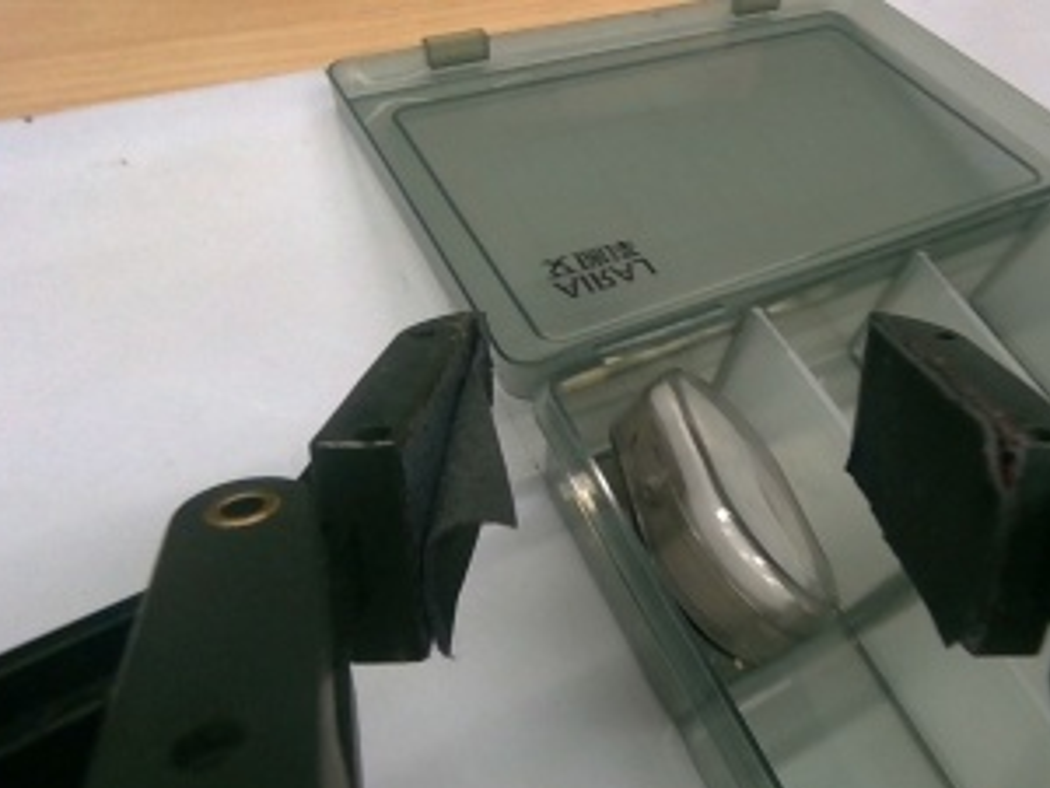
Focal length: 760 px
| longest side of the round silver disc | 0.054 meters |
